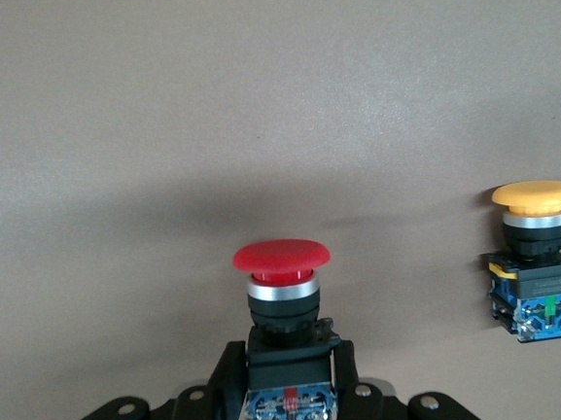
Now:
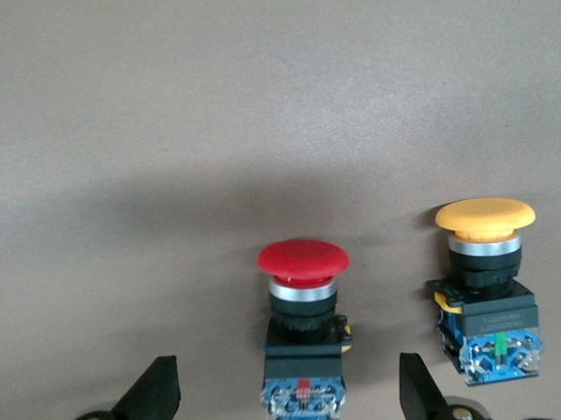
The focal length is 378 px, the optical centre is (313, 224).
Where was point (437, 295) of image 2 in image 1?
[491, 265]
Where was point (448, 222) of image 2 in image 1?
[504, 199]
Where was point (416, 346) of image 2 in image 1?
[468, 313]
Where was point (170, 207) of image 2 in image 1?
[261, 187]
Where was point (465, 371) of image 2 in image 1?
[517, 330]
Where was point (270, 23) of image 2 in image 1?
[352, 29]
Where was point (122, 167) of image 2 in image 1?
[221, 152]
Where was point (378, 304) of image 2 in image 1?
[437, 274]
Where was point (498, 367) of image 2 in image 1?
[547, 326]
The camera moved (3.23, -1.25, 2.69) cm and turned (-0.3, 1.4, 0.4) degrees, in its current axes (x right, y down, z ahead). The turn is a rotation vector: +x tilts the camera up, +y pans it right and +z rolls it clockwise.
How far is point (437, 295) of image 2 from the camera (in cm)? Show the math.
In image 1: (491, 265)
Lens distortion: small
Corrected for the turn = (491, 265) rotated by (0.3, -1.4, -0.4) degrees = (480, 261)
Disparity in x = 480 − 437 = 43 px
Pixels from centre = 480 − 313 = 167 px
Depth = (focal length × move right − pixels from centre × move ahead) ÷ disparity = (378 × 3.23 − 167 × 2.69) ÷ 43 = (1220.94 − 449.23) ÷ 43 = 771.71 ÷ 43 = 17.9 cm
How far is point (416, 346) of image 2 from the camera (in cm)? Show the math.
In image 1: (468, 313)
Lens distortion: small
Corrected for the turn = (468, 313) rotated by (0.3, -1.4, -0.4) degrees = (458, 309)
Disparity in x = 458 − 416 = 42 px
Pixels from centre = 458 − 313 = 145 px
Depth = (focal length × move right − pixels from centre × move ahead) ÷ disparity = (378 × 3.23 − 145 × 2.69) ÷ 42 = (1220.94 − 390.05) ÷ 42 = 830.89 ÷ 42 = 19.8 cm
